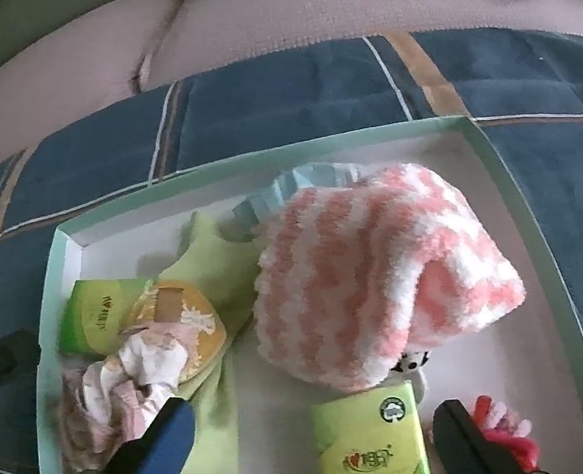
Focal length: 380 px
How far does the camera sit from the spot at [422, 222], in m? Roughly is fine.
Around 0.11 m
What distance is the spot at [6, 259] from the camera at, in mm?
Around 279 mm
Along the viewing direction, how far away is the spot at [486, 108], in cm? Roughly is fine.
Around 25 cm
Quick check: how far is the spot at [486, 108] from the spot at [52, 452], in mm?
Around 366 mm
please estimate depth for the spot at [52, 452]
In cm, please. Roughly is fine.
Around 16 cm
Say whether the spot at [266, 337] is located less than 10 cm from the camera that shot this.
No
